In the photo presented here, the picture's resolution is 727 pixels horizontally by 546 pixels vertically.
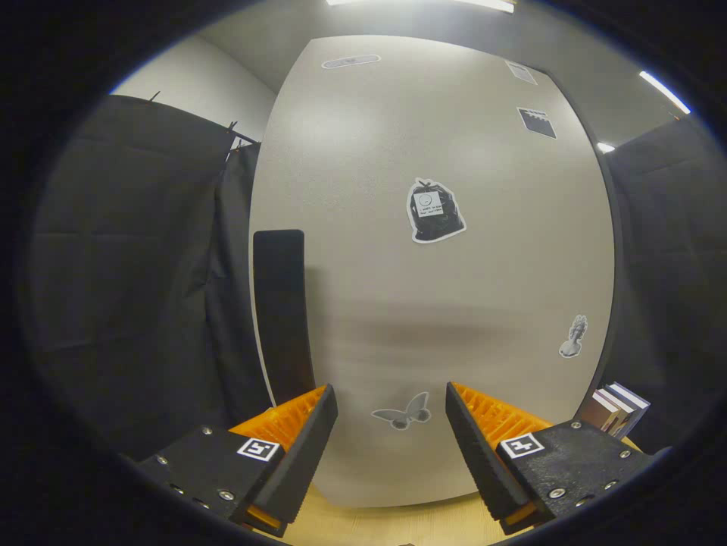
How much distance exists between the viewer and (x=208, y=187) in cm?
87.9

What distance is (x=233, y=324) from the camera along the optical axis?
2.618 feet

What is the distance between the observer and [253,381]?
767 mm

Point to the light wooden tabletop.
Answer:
(395, 523)

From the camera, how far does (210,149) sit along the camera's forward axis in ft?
2.829

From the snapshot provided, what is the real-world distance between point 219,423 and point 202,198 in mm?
1021

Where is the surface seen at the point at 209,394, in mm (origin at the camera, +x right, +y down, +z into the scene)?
(-591, 495, 678)

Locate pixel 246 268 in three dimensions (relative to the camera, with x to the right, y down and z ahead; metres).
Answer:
(-0.435, -0.024, 0.849)

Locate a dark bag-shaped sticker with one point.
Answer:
(435, 211)

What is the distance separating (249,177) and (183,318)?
716 millimetres

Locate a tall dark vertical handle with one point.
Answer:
(282, 315)

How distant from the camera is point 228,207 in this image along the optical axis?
898 mm

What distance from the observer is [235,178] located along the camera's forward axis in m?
0.941

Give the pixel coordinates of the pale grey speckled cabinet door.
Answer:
[433, 288]

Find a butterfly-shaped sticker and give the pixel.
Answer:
[404, 418]

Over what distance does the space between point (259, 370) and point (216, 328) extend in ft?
0.763

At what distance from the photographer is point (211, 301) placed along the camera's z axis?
31.37 inches

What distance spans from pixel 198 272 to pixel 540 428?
3.325 ft

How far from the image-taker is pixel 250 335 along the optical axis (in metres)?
0.802
